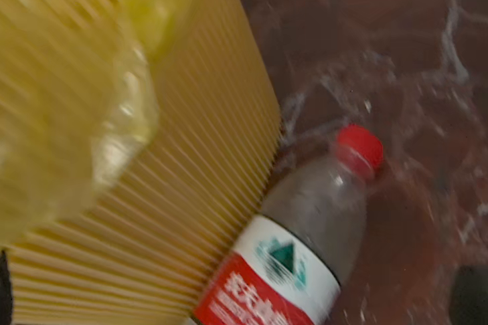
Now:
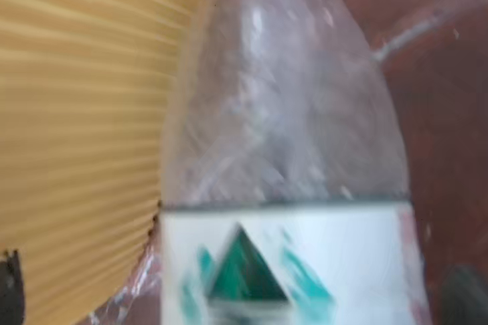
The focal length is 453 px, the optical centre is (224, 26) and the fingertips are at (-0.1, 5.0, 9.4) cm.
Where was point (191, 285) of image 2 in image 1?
[264, 244]
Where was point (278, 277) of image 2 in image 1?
[295, 264]
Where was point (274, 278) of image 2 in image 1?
[294, 263]
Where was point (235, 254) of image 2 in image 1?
[287, 247]
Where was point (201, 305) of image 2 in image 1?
[265, 253]
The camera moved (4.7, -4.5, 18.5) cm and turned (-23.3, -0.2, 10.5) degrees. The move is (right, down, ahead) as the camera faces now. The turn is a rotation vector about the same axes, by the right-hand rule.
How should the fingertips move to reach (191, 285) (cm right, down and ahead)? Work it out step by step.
In image 1: (264, 244)
Lens distortion: small
Corrected for the turn = (264, 244) rotated by (23.3, 0.2, -10.5) degrees = (281, 36)
Parallax in y = 36 − 285 = -249 px
Pixels from centre = 36 − 26 = 10 px
Depth = (focal length × move down − pixels from centre × move ahead) ÷ parallax = (453 × (-4.5) − 10 × 18.5) ÷ (-249) = (-2038.5 − 185) ÷ (-249) = -2223.5 ÷ (-249) = 8.9 cm
Right of the camera ≈ -0.6 cm
Down from the camera ≈ 4.8 cm
Offset = (right, down, depth) − fingertips = (-0.6, 4.8, 8.9) − (-0.1, 5.0, 9.4) = (-0.5, -0.2, -0.5) cm
Would the fingertips close on that exact spot? yes
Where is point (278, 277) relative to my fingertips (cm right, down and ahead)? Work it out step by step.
In image 1: (295, 264)
Lens distortion: small, but non-square pixels can throw off triangulation
Depth by eye ≈ 8.6 cm
Right of the camera ≈ 1.0 cm
Down from the camera ≈ 4.5 cm
Offset = (right, down, depth) − fingertips = (1.0, 4.5, 8.6) − (-0.1, 5.0, 9.4) = (1.1, -0.5, -0.8) cm
Would the fingertips close on that exact spot? yes
